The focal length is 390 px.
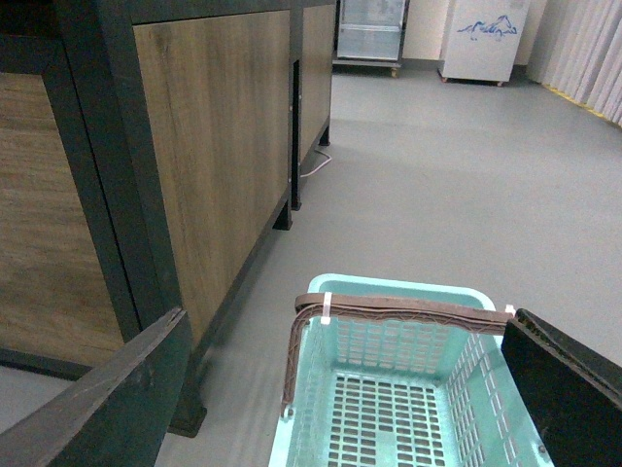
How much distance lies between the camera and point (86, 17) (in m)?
0.30

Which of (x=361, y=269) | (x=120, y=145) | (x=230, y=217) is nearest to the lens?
(x=120, y=145)

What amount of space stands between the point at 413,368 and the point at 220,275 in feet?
1.23

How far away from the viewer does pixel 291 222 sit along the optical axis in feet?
3.81

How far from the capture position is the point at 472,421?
56.2 centimetres

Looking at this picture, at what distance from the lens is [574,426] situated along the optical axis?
75 mm

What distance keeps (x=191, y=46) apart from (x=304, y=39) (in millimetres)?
688

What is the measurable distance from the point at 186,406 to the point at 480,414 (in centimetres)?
42.4

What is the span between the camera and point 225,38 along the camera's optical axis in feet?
1.83

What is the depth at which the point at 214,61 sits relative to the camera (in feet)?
1.72

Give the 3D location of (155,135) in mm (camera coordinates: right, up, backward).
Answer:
(-162, 108, -403)

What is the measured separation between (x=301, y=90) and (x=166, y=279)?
2.602 feet

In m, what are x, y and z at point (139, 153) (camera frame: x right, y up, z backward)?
(-0.164, 0.082, -0.370)

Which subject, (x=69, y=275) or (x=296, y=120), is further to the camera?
(x=296, y=120)

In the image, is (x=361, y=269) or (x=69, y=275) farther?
(x=361, y=269)

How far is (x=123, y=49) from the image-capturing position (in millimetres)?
329

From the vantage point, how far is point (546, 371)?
8.3 centimetres
